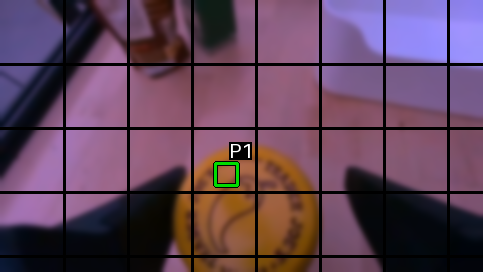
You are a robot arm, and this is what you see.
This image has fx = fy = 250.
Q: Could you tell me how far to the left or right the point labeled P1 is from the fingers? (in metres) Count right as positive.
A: -0.016
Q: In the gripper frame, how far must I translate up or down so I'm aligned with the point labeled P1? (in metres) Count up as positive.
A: 0.017
